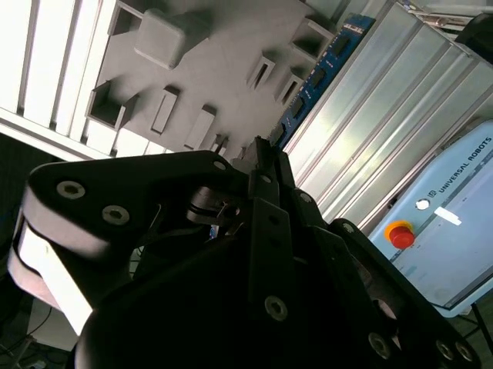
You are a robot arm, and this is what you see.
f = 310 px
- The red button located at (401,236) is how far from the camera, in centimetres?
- 38.9 centimetres.
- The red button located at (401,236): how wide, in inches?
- 1.1 inches.
